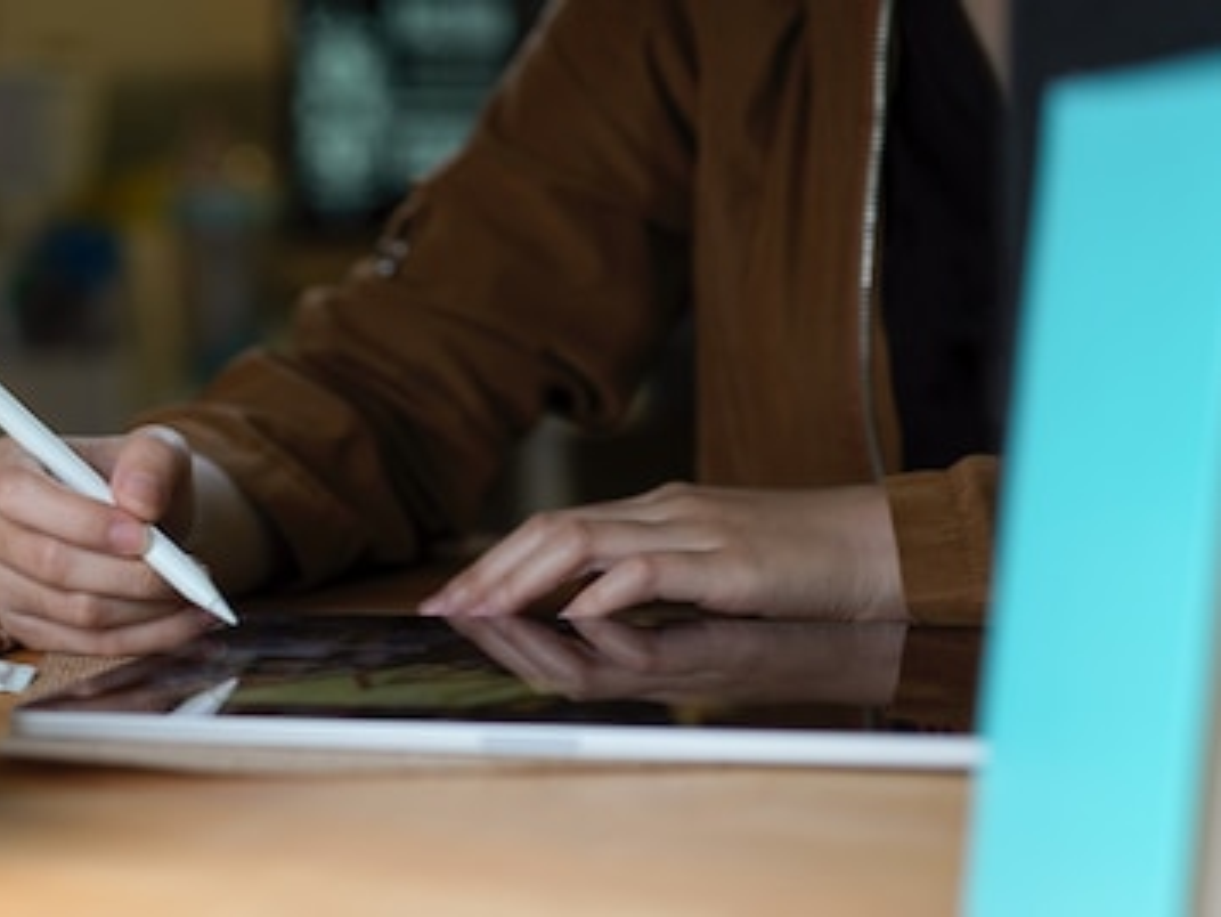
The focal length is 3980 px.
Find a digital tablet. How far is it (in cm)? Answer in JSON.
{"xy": [531, 692], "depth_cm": 104.4}
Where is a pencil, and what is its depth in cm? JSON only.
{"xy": [39, 443], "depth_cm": 117.1}
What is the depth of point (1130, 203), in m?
0.81
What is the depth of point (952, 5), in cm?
152.7
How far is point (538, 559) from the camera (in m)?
1.21
